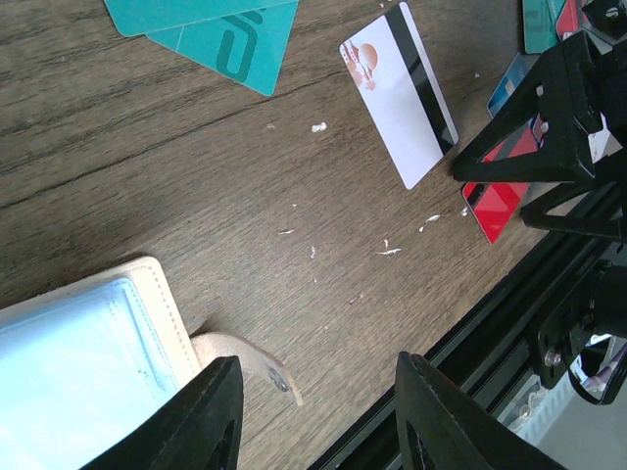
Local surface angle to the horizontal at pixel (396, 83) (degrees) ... 0 deg
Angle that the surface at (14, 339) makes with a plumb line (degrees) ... 71 deg
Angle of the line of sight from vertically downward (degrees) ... 33 deg
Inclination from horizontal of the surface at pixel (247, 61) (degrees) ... 1 deg
